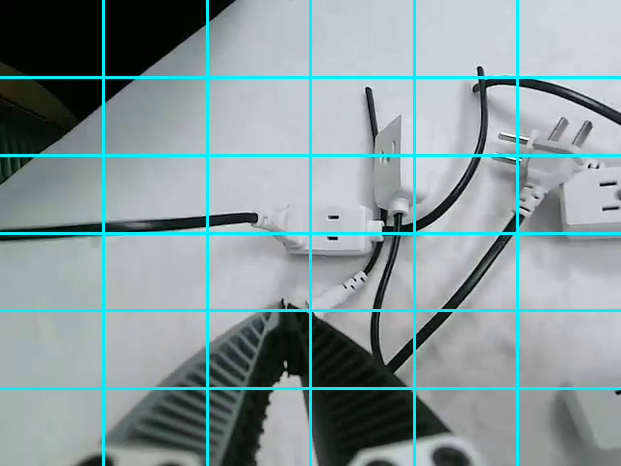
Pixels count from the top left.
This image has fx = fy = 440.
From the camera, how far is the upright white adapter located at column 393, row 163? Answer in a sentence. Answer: That's 22.5 centimetres.
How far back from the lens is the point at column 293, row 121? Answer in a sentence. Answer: I'd estimate 26.8 centimetres.
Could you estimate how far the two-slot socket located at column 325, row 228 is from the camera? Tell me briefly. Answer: Estimated at 22.6 centimetres.
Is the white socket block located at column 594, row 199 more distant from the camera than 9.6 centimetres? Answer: yes
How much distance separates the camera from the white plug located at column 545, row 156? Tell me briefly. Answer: Depth: 19.8 centimetres.
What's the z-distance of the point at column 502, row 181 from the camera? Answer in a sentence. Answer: That's 22.1 centimetres.
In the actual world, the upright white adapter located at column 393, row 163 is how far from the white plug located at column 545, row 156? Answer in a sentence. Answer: I'd say 6.8 centimetres.
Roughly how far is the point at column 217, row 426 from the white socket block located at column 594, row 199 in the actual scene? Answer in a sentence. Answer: The distance is about 18.8 centimetres.
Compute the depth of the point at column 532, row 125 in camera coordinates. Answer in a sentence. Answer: Its depth is about 22.2 centimetres.
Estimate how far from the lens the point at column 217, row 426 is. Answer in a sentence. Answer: That's 8.6 centimetres.
